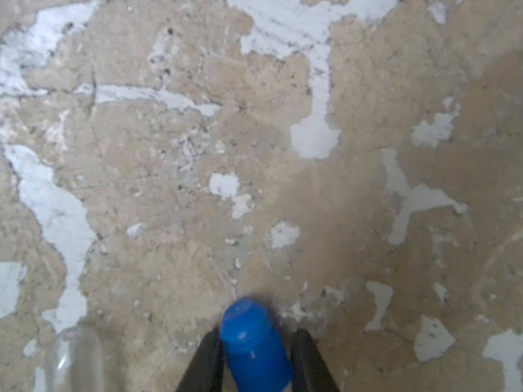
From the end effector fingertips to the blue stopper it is 0.010m.
